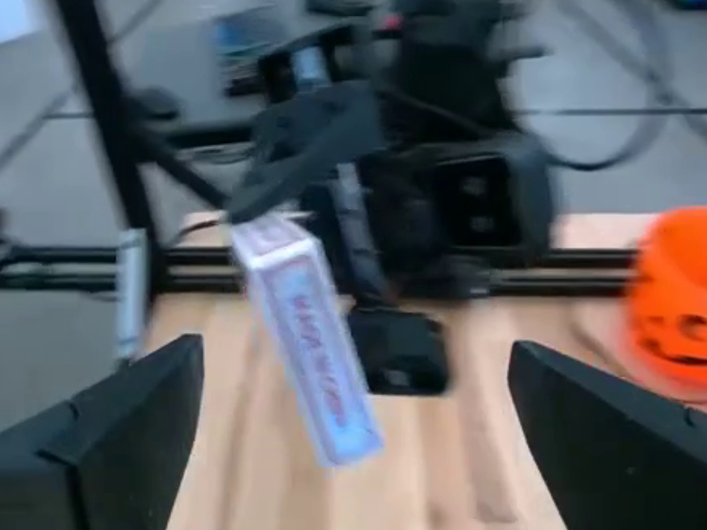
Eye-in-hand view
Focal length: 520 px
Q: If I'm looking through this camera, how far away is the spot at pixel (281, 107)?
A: approx. 23.0 centimeters
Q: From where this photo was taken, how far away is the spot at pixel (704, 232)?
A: approx. 62.2 centimeters
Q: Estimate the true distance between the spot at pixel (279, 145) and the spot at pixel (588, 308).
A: approx. 57.8 centimeters
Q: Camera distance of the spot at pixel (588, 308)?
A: approx. 68.6 centimeters
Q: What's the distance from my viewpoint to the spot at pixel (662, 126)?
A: approx. 291.1 centimeters
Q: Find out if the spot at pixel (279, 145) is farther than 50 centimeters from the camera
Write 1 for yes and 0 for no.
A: 0
